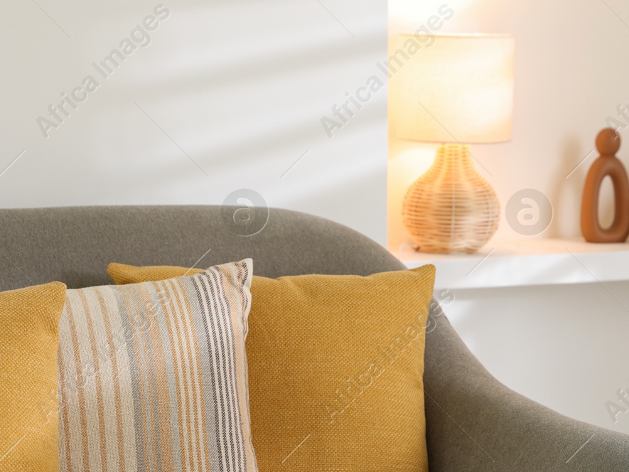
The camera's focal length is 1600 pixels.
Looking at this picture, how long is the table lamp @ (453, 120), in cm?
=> 36.2
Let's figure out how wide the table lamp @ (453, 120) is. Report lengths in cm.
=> 19.7
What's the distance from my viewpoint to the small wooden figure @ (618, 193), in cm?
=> 290.6
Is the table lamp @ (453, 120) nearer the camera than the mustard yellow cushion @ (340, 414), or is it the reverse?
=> mustard yellow cushion
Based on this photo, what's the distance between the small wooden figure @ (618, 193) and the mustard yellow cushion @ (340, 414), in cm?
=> 90.8
